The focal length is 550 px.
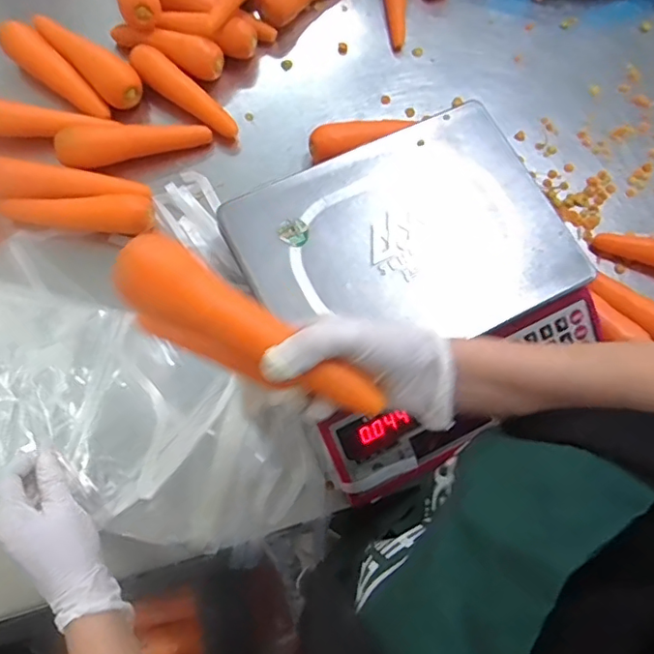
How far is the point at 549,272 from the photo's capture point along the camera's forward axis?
1.669 feet

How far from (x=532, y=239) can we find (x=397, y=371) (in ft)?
0.833

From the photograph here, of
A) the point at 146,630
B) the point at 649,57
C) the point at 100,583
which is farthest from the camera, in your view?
the point at 649,57

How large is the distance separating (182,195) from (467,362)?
0.416 meters

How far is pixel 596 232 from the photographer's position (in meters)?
0.640

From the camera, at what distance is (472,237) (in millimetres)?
518

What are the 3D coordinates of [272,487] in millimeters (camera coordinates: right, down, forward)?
(-53, 155, 528)

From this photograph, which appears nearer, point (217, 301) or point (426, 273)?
point (217, 301)

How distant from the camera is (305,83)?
2.252 feet

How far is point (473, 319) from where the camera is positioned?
502 millimetres

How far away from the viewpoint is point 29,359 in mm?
560

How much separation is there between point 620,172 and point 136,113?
60.3 centimetres

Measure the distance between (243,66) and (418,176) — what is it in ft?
1.054

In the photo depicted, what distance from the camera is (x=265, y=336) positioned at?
33.5 centimetres

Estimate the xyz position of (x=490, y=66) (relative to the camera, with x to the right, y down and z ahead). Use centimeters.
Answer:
(21.5, -34.4, 71.9)

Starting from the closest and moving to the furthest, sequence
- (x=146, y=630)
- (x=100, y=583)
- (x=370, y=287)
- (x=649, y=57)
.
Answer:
1. (x=100, y=583)
2. (x=370, y=287)
3. (x=146, y=630)
4. (x=649, y=57)

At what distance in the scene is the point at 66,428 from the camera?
0.560 metres

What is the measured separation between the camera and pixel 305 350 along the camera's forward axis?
0.314 m

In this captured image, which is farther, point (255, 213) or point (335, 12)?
point (335, 12)

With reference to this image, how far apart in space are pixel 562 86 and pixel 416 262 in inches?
15.45

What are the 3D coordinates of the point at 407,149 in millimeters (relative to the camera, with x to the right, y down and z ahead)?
(80, -177, 542)

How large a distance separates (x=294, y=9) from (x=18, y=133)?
371 millimetres
